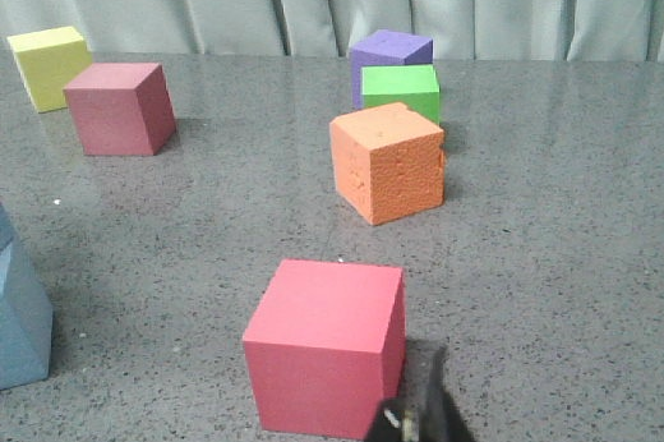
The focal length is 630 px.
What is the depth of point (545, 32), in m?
0.71
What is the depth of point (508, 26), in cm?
70.6
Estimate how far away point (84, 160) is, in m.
0.54
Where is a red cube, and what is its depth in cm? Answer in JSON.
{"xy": [324, 335], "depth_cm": 27.2}
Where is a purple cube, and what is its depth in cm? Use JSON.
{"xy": [387, 47], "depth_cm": 58.0}
